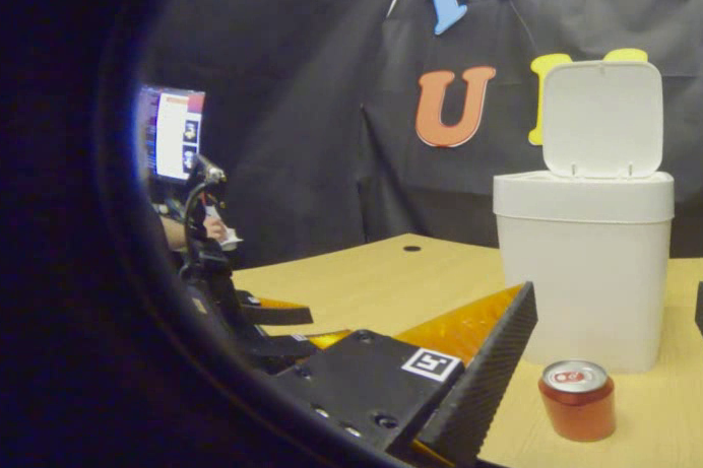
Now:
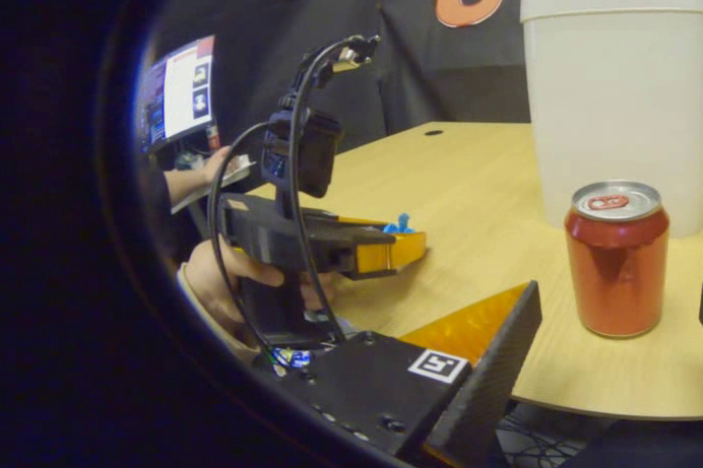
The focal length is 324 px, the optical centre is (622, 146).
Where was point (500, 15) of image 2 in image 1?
[477, 141]
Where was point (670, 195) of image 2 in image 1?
[625, 357]
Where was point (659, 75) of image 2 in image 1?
[613, 276]
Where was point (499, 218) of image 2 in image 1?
hidden
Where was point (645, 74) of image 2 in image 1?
[601, 275]
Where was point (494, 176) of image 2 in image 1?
hidden
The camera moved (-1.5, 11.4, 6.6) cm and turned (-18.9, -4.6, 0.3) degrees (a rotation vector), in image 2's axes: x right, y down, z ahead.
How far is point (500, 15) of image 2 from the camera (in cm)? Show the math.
In image 1: (477, 141)
Lens distortion: too large to triangulate
Depth ≈ 84.4 cm
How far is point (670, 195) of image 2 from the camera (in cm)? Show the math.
In image 1: (625, 357)
Lens distortion: too large to triangulate
Depth ≈ 32.0 cm
